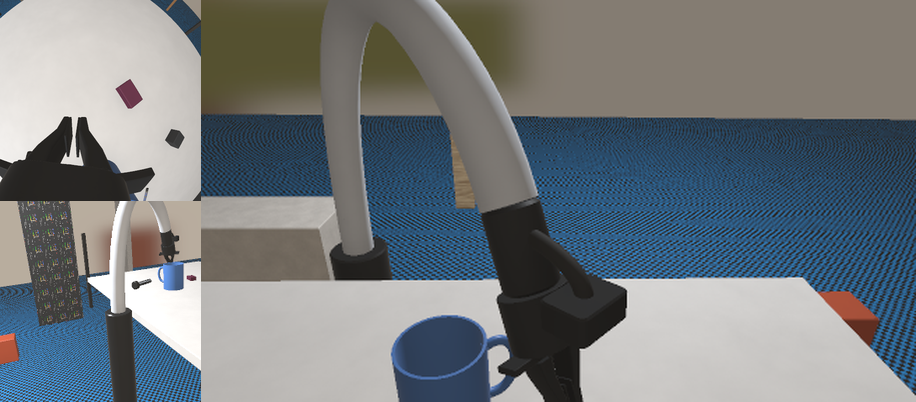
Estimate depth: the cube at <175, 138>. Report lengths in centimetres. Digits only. 18.7
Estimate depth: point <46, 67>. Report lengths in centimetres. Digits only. 18.1
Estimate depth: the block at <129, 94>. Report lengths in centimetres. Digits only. 18.3
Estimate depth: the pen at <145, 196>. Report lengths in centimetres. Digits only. 19.2
